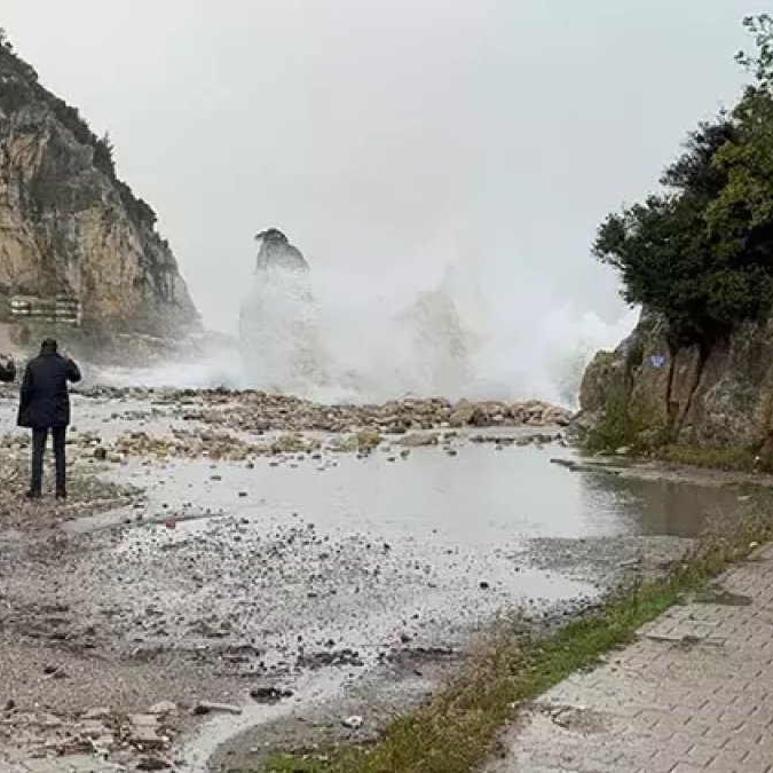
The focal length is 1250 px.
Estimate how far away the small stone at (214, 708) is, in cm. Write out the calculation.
Endpoints: (192, 709), (241, 709)
Physical span ≈ 26.2 cm
Span in pixels = 241 - 192 = 49 px
Depth = focal length · physical span / span in pixels = 1250 · 26.2 / 49 = 668.4 cm
